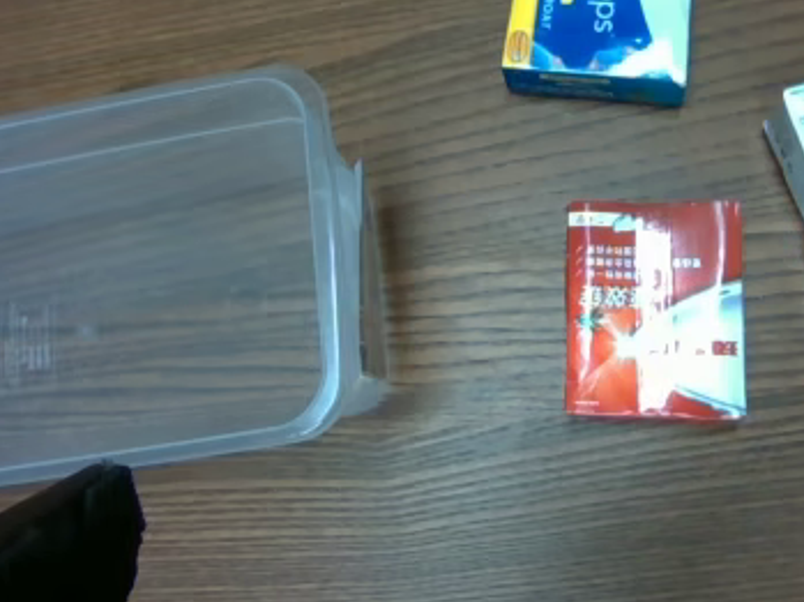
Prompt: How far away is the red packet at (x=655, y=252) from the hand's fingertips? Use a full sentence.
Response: The red packet at (x=655, y=252) sits 22.2 centimeters from the gripper's fingertips.

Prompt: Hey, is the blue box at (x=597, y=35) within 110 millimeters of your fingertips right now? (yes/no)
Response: no

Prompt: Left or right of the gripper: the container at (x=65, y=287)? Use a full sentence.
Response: With the gripper as reference, the container at (x=65, y=287) sits to the left.

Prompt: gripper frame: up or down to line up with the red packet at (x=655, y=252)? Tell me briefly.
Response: Move down.

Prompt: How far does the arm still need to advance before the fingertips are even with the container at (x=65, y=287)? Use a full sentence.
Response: The forward offset of the container at (x=65, y=287) from the gripper's fingertips along the tool axis is 25.5 centimeters.

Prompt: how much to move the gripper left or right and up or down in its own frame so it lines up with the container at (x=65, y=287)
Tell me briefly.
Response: Move 21.0 centimeters to the left and 10.6 centimeters down.

